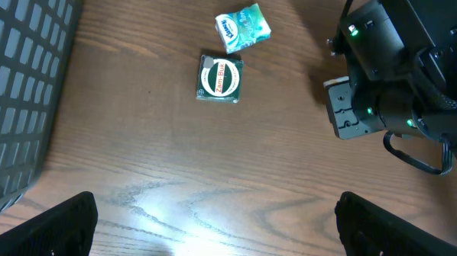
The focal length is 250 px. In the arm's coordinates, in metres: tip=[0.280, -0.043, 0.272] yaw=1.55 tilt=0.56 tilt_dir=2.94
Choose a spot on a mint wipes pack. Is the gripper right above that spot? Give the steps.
Mint wipes pack: at (241, 27)
Spot straight below the gripper: (192, 159)
Error right in the picture ~ 0.067 m
Error up in the picture ~ 0.191 m
Picture right, in the arm's axes = (cos(yaw), sin(yaw)) = (cos(1.55), sin(1.55)) = (0.021, 1.000)
Picture up, in the arm's axes = (-sin(yaw), cos(yaw)) = (-1.000, 0.021)
Move = error right * picture right + error up * picture up = 0.067 * (0.021, 1.000) + 0.191 * (-1.000, 0.021) = (-0.190, 0.071) m
Goal = tip + move = (0.280, -0.043) + (-0.190, 0.071) = (0.090, 0.028) m
Length of the move = sqrt((-0.190)**2 + 0.071**2) = 0.203 m
Lined up (within 0.02 m)? 0.203 >= 0.02, so no
